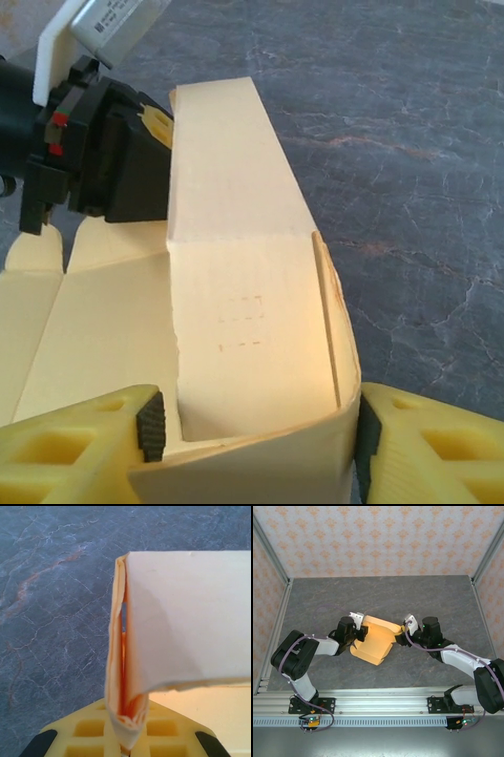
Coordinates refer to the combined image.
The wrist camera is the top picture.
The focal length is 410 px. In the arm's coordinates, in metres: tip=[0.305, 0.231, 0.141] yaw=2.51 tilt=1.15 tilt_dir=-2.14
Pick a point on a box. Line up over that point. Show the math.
Box: at (232, 304)
Going straight down, the gripper lands at: (257, 402)
Error right in the picture ≈ -0.004 m
Error up in the picture ≈ 0.019 m
Picture right, in the arm's axes = (cos(yaw), sin(yaw)) = (cos(2.51), sin(2.51)) = (-0.807, 0.590)
Picture up, in the arm's axes = (-sin(yaw), cos(yaw)) = (-0.590, -0.807)
Move = error right * picture right + error up * picture up = -0.004 * (-0.807, 0.590) + 0.019 * (-0.590, -0.807) = (-0.008, -0.018) m
Goal = tip + move = (0.305, 0.231) + (-0.008, -0.018) = (0.297, 0.213) m
Distance to move = sqrt((-0.008)^2 + (-0.018)^2) = 0.01970 m
Lined up to begin with (within 0.02 m)? 0.01970 < 0.02, so yes
